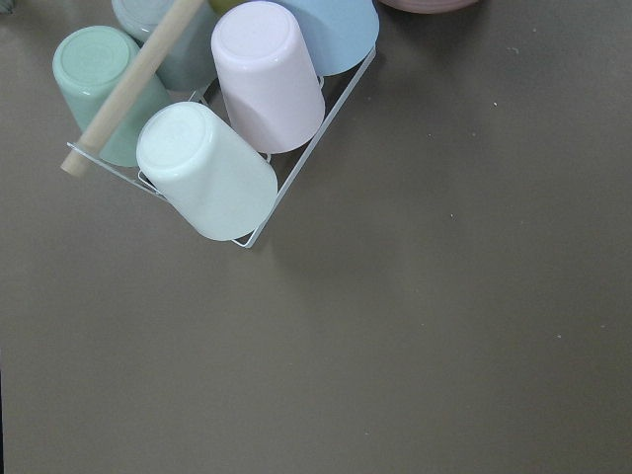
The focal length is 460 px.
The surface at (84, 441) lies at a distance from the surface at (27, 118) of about 0.336 metres.
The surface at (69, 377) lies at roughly 0.438 metres from the camera.
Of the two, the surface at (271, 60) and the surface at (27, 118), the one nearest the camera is the surface at (271, 60).
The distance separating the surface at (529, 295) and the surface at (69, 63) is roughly 0.391 metres.
